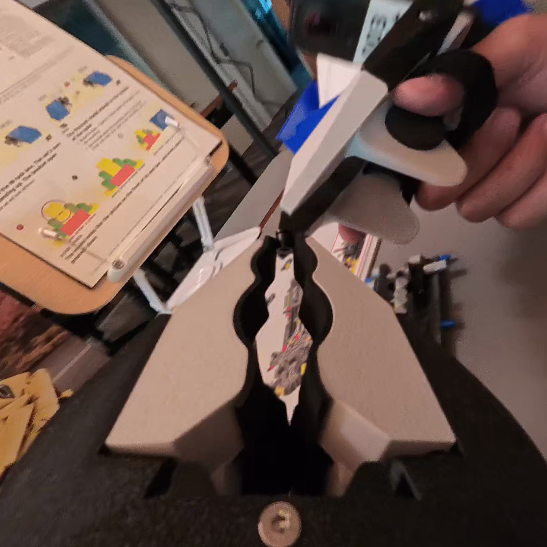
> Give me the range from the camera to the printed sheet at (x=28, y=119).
44.6 cm
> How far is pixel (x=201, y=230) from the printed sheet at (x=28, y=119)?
26.1 cm
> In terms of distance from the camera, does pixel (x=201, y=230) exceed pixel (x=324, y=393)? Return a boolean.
True
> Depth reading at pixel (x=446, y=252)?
27.6 cm
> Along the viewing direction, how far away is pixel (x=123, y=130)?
48.6 cm
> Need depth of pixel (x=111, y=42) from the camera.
408.7 cm
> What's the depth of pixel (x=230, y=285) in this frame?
10.7 cm
